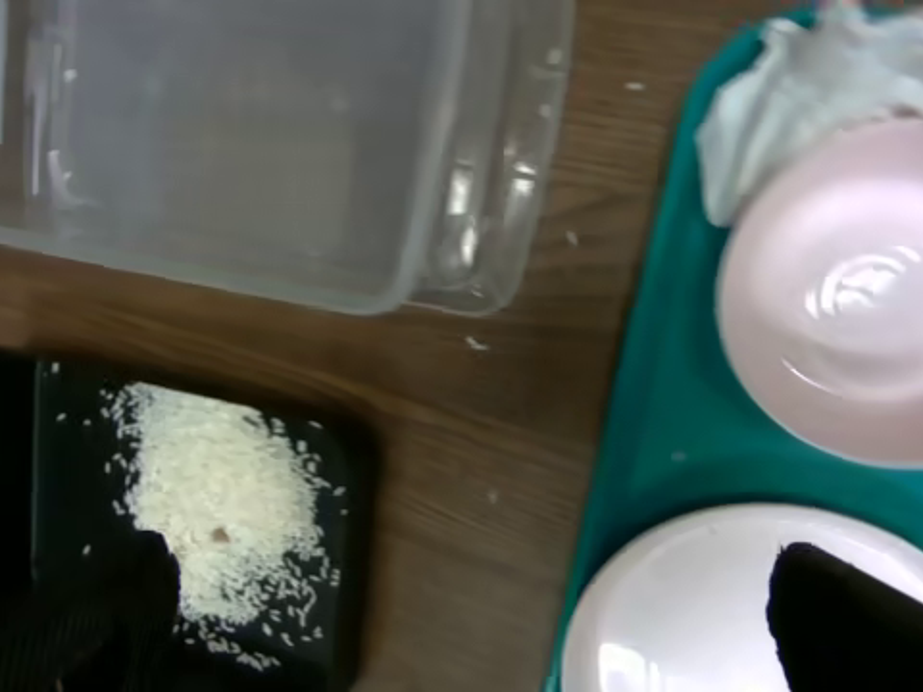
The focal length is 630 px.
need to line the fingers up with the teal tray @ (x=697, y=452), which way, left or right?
right
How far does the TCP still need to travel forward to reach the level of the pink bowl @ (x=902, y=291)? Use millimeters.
165 mm
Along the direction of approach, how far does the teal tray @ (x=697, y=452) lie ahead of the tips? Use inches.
6.5 in
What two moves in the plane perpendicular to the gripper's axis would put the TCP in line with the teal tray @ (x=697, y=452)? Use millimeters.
right: 102 mm / down: 97 mm
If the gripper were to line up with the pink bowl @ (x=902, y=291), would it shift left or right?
right
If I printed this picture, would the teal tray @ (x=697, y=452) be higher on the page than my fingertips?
yes
